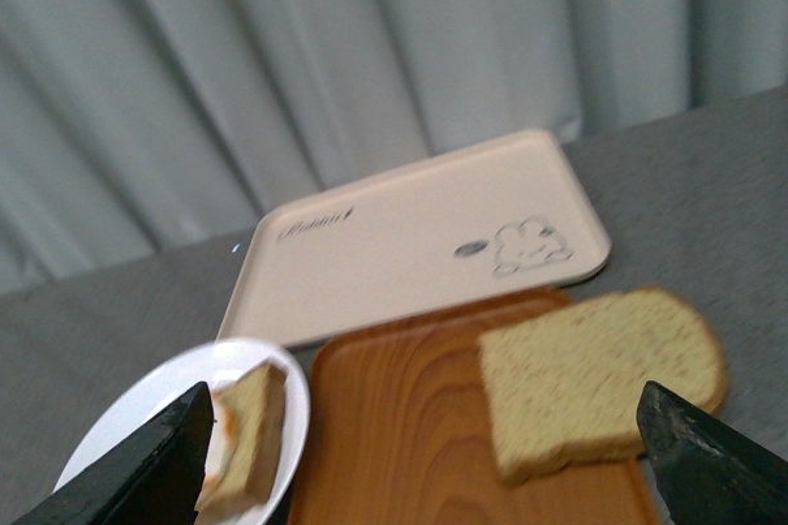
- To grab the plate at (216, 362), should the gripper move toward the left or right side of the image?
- left
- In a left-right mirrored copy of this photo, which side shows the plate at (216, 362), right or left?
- right
